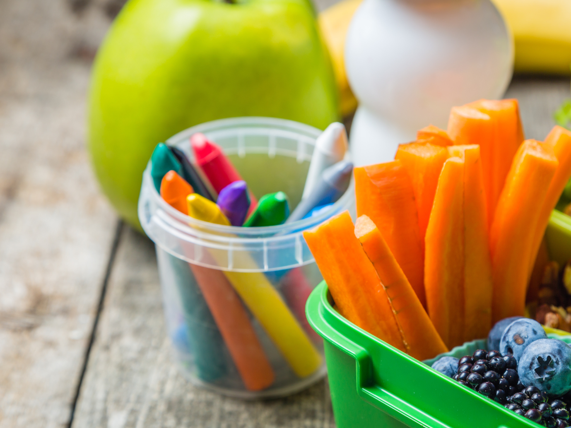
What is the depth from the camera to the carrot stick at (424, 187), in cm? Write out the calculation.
Edges: (447, 150), (421, 240)
Real size parallel to the image plane ≈ 2.6 cm
Size in the image = sqrt((447 - 421)^2 + (240 - 150)^2) = 94 px
Focal length ≈ 2430 px
Distance = focal length * real size / size in the image = 2430 * 2.6 / 94 = 67.2 cm
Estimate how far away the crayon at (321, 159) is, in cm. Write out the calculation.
Edges: (335, 122), (305, 198)
Real size parallel to the image plane ≈ 2.4 cm
Size in the image = sqrt((335 - 305)^2 + (198 - 122)^2) = 82 px
Distance = focal length * real size / size in the image = 2430 * 2.4 / 82 = 71.1 cm
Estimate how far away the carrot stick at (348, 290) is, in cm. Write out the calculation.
Edges: (339, 214), (404, 351)
Real size parallel to the image plane ≈ 4.2 cm
Size in the image = sqrt((404 - 339)^2 + (351 - 214)^2) = 152 px
Distance = focal length * real size / size in the image = 2430 * 4.2 / 152 = 67.1 cm
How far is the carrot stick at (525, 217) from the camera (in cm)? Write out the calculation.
Edges: (537, 140), (494, 321)
Real size parallel to the image plane ≈ 5.3 cm
Size in the image = sqrt((537 - 494)^2 + (321 - 140)^2) = 186 px
Distance = focal length * real size / size in the image = 2430 * 5.3 / 186 = 69.2 cm
